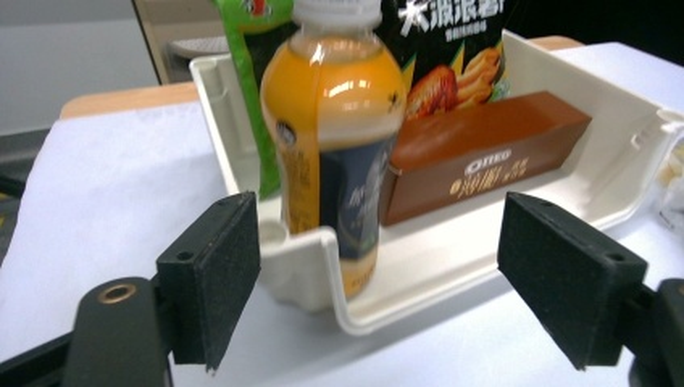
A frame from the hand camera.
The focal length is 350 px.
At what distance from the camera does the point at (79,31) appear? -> roughly 1091 mm
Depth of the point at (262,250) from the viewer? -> roughly 135 mm
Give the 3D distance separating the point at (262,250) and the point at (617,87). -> roughly 286 mm
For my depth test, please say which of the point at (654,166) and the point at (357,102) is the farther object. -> the point at (654,166)
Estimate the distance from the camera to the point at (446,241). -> roughly 244 mm
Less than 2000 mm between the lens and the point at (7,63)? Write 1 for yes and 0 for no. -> 1
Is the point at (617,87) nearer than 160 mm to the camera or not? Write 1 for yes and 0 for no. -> 0
